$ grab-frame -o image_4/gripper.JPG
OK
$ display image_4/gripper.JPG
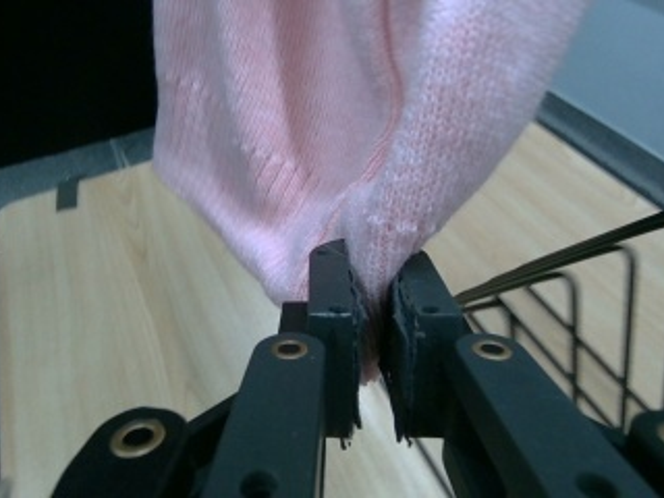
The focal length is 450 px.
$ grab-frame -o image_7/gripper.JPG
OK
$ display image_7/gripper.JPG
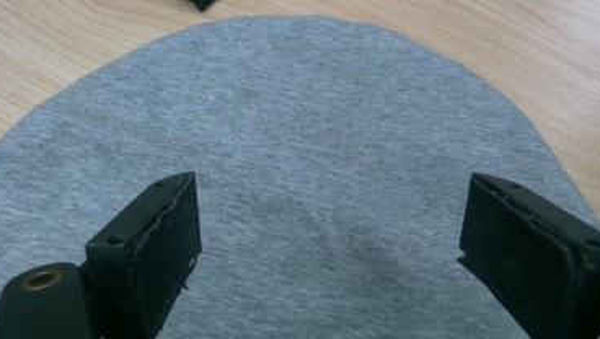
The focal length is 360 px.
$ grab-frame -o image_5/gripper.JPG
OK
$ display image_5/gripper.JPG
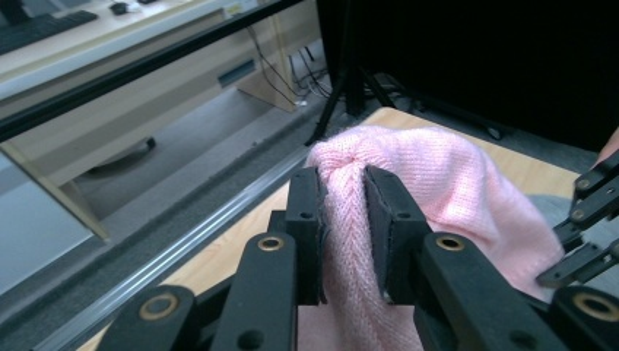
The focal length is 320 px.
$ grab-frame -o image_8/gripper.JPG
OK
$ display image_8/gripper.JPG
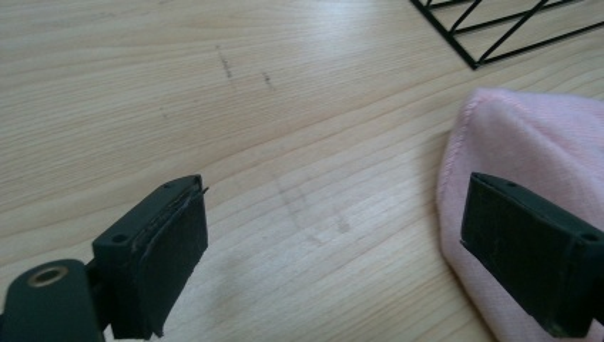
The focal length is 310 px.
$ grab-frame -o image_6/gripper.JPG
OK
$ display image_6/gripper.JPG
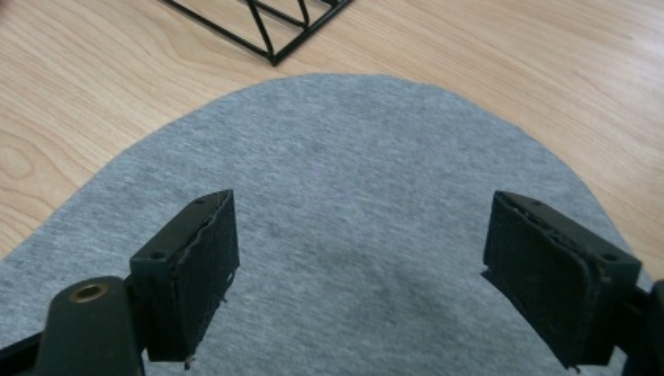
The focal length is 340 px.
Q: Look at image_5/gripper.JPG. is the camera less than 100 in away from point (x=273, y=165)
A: yes
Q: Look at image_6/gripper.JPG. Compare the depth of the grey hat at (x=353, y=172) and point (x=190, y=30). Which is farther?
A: My answer is point (x=190, y=30).
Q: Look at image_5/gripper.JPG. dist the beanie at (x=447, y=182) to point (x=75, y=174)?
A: I get 56.5 in.
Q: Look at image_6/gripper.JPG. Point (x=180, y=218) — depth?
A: It's roughly 3.1 in from the lens.
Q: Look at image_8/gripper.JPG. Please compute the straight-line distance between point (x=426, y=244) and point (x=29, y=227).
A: Estimated: 7.2 in.
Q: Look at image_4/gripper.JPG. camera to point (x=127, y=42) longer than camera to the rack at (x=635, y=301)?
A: yes
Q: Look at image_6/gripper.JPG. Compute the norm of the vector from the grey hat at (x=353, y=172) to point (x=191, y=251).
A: roughly 3.8 in
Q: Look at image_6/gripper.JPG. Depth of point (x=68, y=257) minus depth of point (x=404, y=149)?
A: Around -1.4 in, I think.
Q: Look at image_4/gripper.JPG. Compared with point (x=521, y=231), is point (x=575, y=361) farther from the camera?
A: no
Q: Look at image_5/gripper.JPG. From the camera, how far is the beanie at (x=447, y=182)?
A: I'd estimate 5.8 in.
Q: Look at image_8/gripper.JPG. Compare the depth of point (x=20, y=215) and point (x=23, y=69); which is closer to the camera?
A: Point (x=20, y=215), by the look of it.
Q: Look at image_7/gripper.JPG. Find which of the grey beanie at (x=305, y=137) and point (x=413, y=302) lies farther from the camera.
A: Farther: the grey beanie at (x=305, y=137)
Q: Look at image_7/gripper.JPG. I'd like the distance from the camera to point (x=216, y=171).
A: The camera is 5.5 in from point (x=216, y=171).
